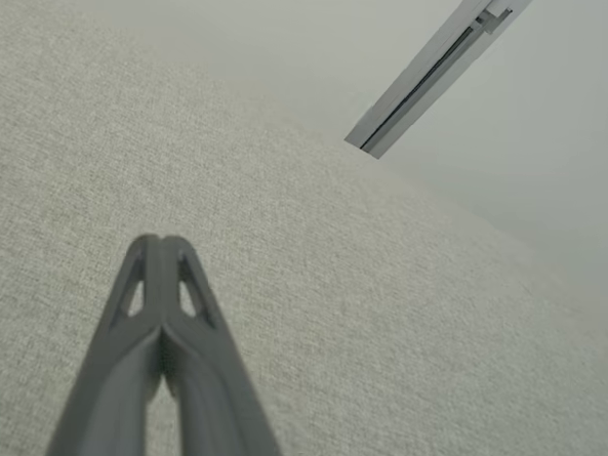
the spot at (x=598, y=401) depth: 0.349 metres
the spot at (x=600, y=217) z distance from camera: 0.890 metres
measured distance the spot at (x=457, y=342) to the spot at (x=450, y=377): 0.032 metres
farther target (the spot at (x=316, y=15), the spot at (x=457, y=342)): The spot at (x=316, y=15)
